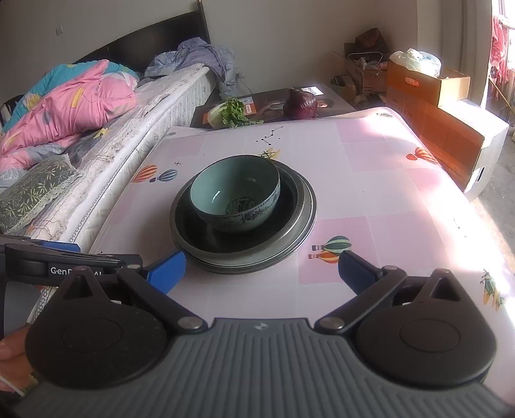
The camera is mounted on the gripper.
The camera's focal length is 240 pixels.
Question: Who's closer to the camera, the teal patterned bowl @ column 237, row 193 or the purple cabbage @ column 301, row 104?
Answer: The teal patterned bowl.

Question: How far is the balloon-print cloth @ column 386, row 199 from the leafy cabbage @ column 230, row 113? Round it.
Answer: 48 cm.

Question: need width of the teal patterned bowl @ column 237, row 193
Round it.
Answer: 11 cm.

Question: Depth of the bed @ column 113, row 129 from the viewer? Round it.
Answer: 66 cm.

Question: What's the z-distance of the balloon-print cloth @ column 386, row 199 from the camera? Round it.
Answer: 33 cm.

